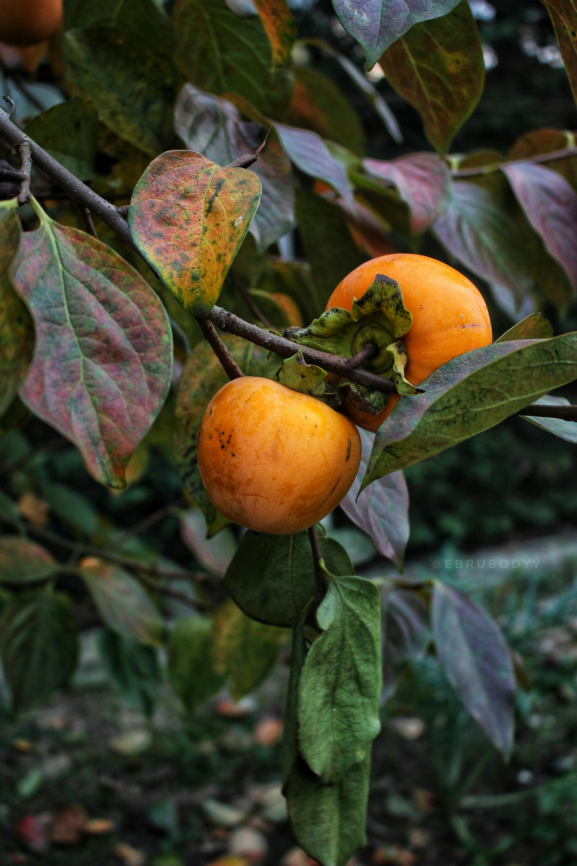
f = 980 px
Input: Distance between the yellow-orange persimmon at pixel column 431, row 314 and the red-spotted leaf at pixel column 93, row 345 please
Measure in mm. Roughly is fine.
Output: The straight-line distance between the yellow-orange persimmon at pixel column 431, row 314 and the red-spotted leaf at pixel column 93, row 345 is 126 millimeters.
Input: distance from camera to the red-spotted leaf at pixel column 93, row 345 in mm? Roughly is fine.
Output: Seen from the camera, the red-spotted leaf at pixel column 93, row 345 lies at a depth of 359 millimeters.
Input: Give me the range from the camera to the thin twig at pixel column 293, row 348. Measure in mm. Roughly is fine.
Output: The camera is separated from the thin twig at pixel column 293, row 348 by 353 millimeters.
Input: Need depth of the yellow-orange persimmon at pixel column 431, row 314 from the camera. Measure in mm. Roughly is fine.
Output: Relative to the camera, the yellow-orange persimmon at pixel column 431, row 314 sits at a depth of 369 millimeters.
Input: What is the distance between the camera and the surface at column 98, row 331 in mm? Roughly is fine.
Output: Judging by eye, the surface at column 98, row 331 is 361 millimeters from the camera.
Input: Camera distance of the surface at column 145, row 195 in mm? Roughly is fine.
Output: The distance between the lens and the surface at column 145, row 195 is 359 millimeters.
